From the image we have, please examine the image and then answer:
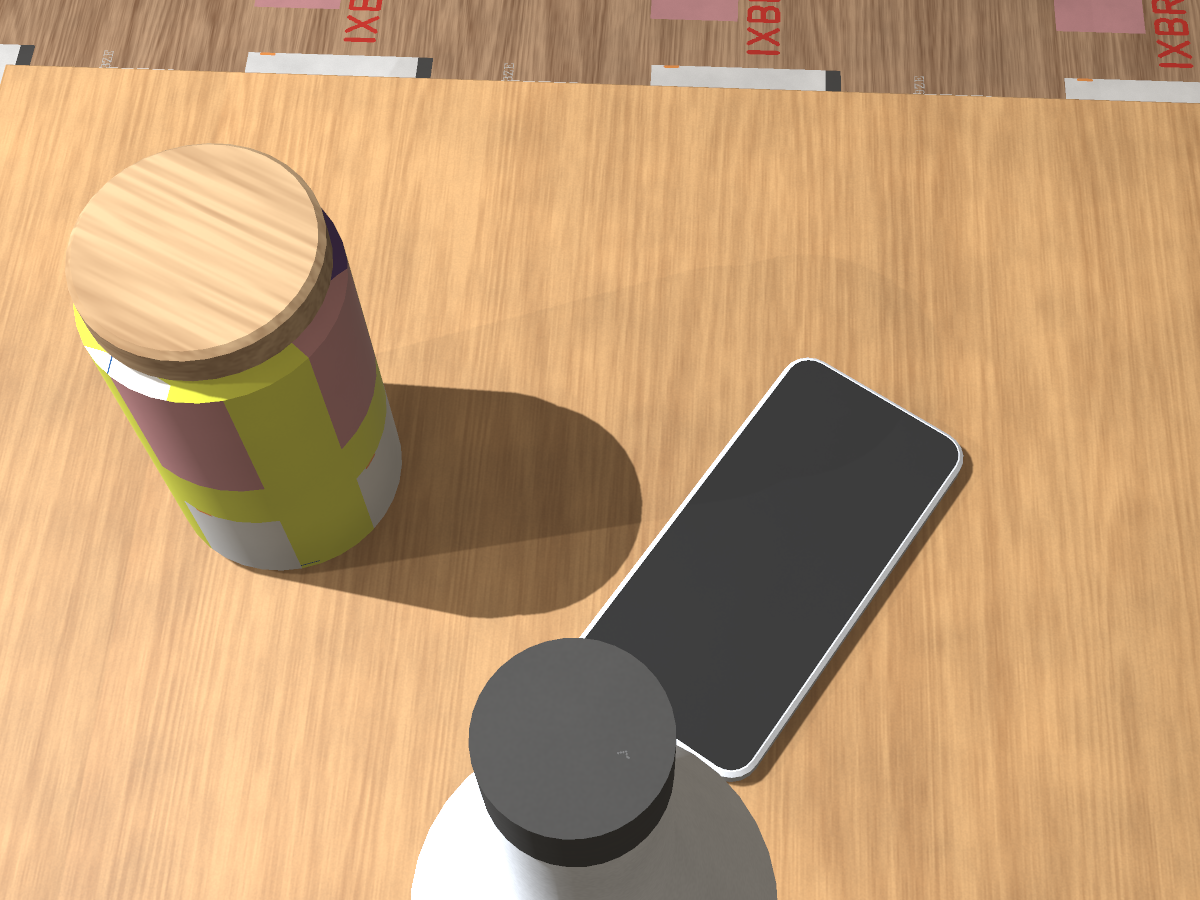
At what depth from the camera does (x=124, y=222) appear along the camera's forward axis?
0.467 meters

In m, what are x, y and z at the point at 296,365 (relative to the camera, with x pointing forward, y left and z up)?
(0.467, 0.086, 0.024)

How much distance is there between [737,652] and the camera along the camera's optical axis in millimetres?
550

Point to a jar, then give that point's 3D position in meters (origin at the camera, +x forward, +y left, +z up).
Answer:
(238,351), at (0.450, 0.099, 0.027)

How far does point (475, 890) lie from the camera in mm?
303

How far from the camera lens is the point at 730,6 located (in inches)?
58.97

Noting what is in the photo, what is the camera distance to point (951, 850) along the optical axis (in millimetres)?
527

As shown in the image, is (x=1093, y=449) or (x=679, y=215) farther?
(x=679, y=215)

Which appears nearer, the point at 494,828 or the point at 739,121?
the point at 494,828

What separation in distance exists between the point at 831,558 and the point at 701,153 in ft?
0.603

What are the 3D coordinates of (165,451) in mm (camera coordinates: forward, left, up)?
(500, 132, 0)

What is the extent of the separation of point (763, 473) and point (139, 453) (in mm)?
227

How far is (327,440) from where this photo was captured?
509mm

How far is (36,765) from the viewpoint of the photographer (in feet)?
1.794

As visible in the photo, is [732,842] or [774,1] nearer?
[732,842]

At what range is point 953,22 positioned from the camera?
1483 mm

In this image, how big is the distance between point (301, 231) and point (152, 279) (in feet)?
0.142

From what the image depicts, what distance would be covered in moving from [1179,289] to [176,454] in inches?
14.72
